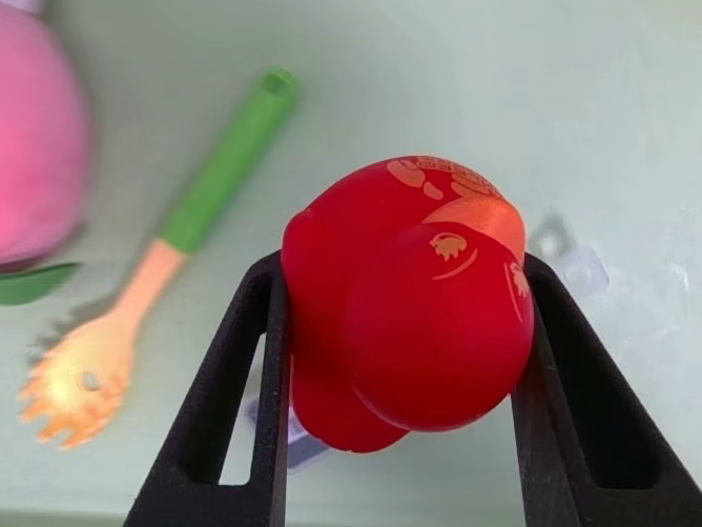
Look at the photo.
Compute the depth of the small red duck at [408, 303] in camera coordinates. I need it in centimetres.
8.9 centimetres
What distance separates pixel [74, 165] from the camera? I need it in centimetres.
23.0 centimetres
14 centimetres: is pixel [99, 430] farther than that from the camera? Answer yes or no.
yes
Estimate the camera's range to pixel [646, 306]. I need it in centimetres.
25.2 centimetres
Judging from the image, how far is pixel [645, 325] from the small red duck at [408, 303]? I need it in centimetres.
19.4 centimetres
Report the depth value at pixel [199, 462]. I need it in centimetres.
7.6 centimetres
